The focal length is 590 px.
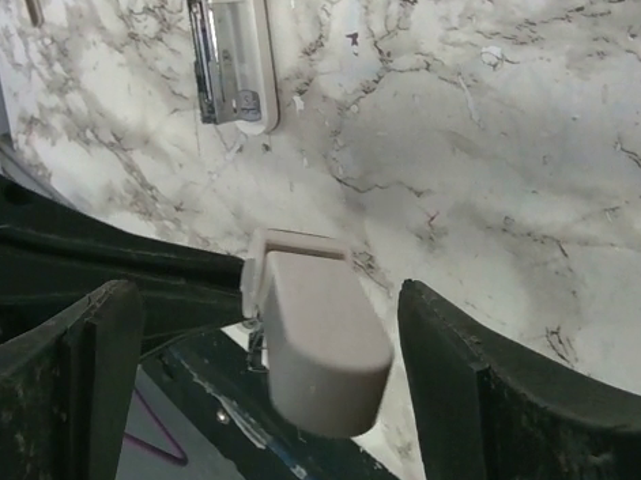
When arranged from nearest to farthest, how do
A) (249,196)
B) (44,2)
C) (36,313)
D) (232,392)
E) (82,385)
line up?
(82,385), (36,313), (249,196), (232,392), (44,2)

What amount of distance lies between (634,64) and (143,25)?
28.2cm

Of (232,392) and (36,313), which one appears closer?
(36,313)

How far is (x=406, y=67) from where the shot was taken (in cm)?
22.1

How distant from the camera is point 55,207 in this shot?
185mm

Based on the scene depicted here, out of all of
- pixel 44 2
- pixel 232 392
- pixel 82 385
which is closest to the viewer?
pixel 82 385

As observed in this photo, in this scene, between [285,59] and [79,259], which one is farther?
[285,59]

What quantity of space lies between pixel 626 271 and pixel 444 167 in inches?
2.78

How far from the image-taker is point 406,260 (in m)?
0.25

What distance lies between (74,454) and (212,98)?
193 mm

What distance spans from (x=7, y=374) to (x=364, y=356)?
0.216 ft

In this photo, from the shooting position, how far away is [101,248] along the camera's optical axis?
18.1 centimetres

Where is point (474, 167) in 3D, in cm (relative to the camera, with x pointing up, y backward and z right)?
(2.6, -21.3, 5.5)

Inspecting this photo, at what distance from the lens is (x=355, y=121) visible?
248mm

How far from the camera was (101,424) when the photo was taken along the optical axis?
11.5cm

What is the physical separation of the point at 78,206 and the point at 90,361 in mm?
477

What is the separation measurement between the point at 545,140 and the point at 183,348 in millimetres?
342

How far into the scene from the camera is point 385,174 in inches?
9.69

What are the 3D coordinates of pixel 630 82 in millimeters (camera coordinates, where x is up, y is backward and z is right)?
(44, -166, 86)

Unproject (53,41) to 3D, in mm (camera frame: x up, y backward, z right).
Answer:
(163, -464, -219)

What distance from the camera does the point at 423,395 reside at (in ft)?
0.40

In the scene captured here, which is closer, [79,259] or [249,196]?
[79,259]

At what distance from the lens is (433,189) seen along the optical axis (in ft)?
0.76
